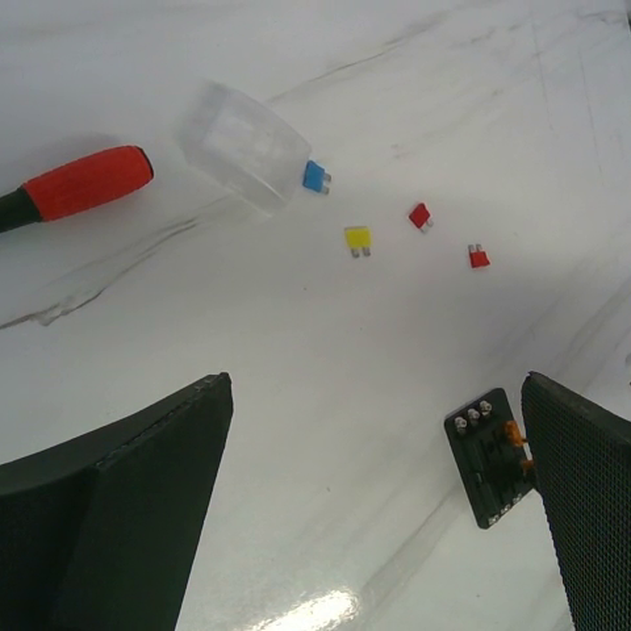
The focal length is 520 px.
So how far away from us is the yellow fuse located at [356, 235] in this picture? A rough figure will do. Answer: Its depth is about 14 in.
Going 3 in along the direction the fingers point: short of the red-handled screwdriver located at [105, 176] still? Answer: Yes.
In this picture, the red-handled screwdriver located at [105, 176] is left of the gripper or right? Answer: Left.
